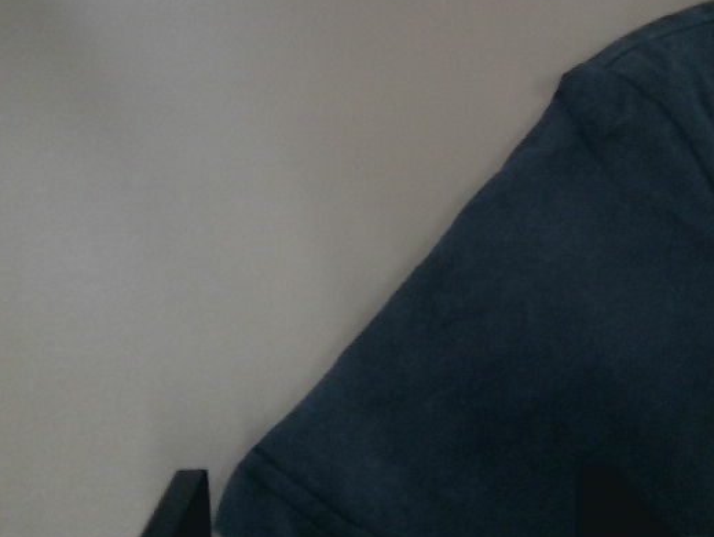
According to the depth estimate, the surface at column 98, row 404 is 0.19 meters from the camera.
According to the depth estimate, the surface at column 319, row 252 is 0.23 meters from the camera.
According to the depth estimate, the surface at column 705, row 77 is 0.29 meters from the camera.
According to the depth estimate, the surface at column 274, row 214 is 0.23 meters from the camera.
